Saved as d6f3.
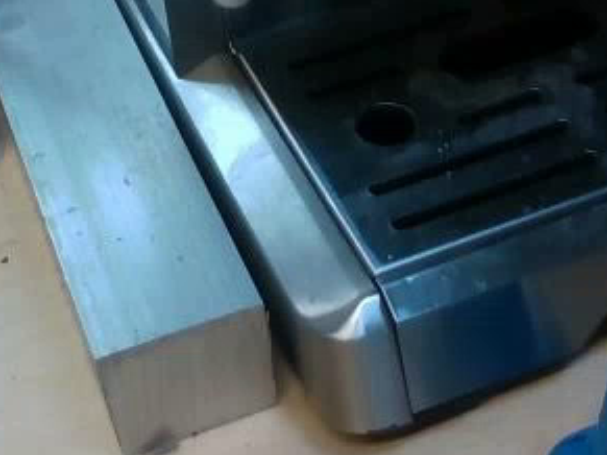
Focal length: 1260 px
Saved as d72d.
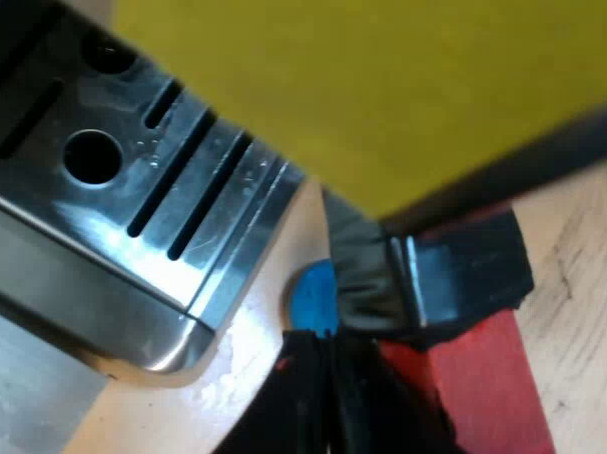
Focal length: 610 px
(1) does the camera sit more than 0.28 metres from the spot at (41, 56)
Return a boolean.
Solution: False
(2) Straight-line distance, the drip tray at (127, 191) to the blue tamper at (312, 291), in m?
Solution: 0.10
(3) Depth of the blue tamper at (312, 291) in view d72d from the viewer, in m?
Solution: 0.27
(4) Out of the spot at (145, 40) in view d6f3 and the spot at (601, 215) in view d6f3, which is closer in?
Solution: spot at (601, 215) in view d6f3
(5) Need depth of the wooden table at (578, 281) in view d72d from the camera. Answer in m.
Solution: 0.36
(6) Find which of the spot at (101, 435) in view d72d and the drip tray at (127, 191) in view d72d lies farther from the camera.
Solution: spot at (101, 435) in view d72d
